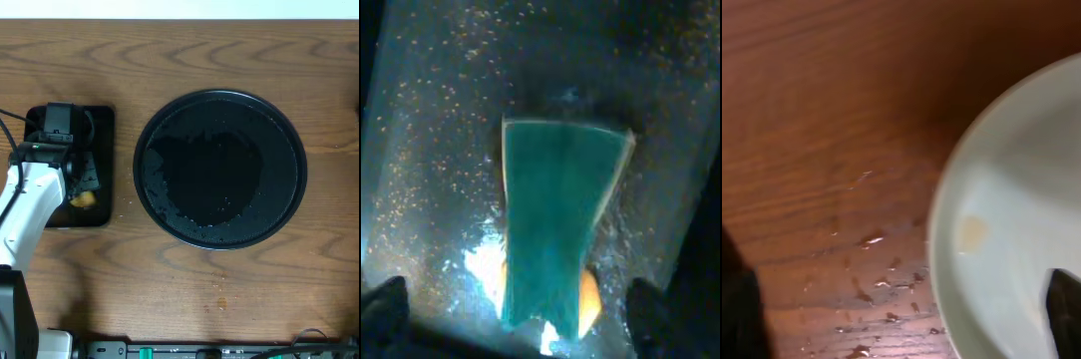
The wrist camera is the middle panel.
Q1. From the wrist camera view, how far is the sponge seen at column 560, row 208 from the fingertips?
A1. ~4.5 cm

